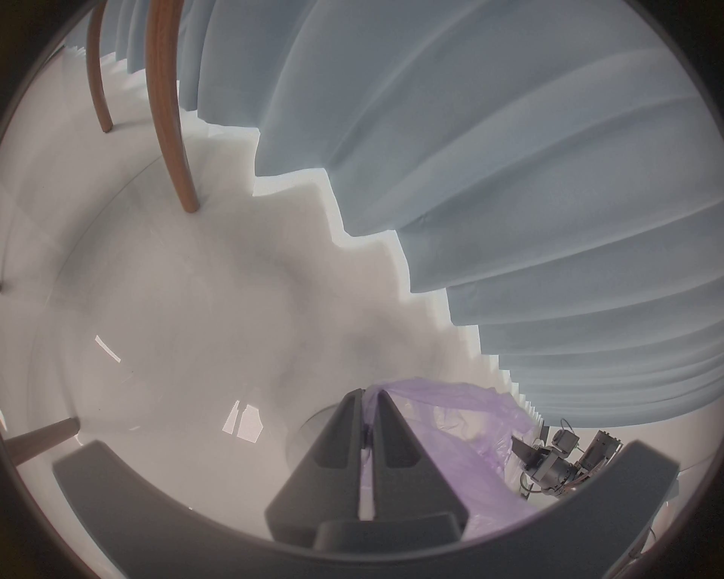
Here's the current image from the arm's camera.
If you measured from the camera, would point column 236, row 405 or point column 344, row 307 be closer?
point column 236, row 405
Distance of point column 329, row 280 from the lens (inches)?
about 14.0 inches
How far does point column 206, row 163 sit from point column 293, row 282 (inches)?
about 10.7 inches
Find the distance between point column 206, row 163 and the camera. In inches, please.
about 9.7 inches
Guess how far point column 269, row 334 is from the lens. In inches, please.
about 11.0 inches
